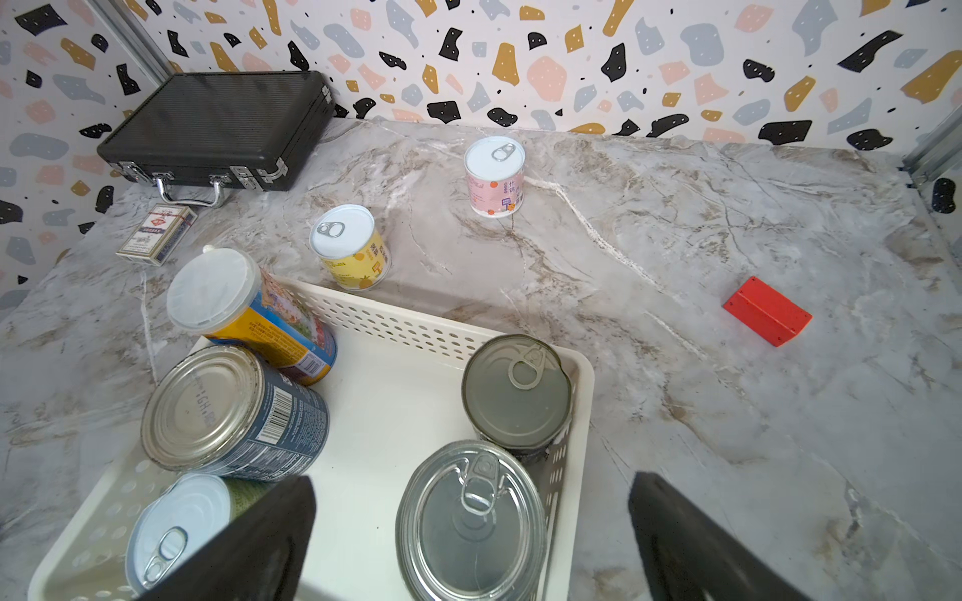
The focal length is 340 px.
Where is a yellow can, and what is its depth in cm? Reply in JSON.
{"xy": [353, 249], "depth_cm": 36.7}
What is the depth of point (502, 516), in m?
0.194
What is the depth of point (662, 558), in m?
0.084
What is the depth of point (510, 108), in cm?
54.4
